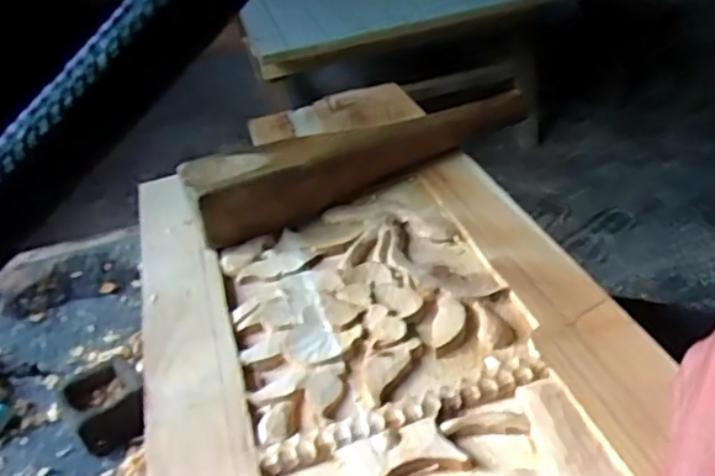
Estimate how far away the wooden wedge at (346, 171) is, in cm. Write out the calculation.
Edges: (198, 206), (528, 113)
True span ≈ 26.0 cm
Span in pixels = √((528 - 198)² + (206 - 113)²) = 343 px
Focal length ≈ 690 px
Depth = focal length × true span / span in pixels = 690 × 26.0 / 343 = 52.3 cm
